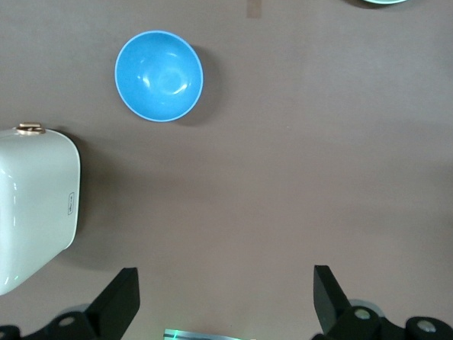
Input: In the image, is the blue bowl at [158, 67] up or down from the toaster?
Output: Up.
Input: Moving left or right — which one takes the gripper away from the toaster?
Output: Right.
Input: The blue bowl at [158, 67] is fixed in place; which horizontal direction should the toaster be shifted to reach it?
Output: Right.
